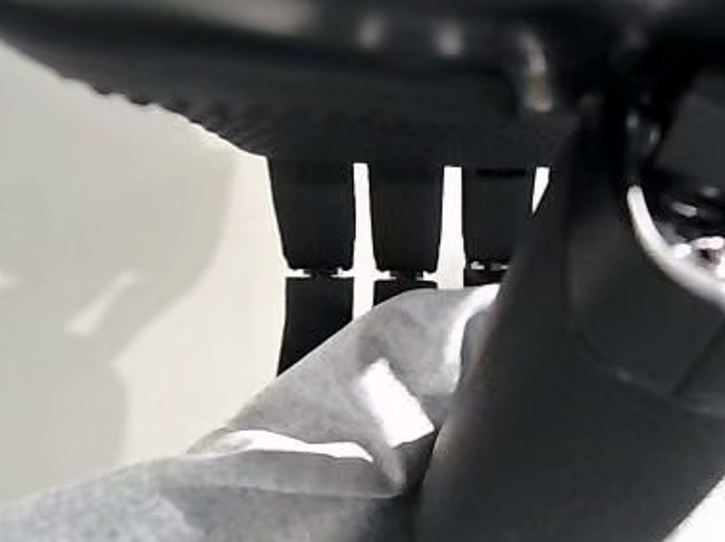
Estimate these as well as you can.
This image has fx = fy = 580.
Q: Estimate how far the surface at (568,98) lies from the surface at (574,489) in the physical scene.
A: 4.2 centimeters
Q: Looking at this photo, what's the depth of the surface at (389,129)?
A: 7.8 centimeters
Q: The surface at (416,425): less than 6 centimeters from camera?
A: No
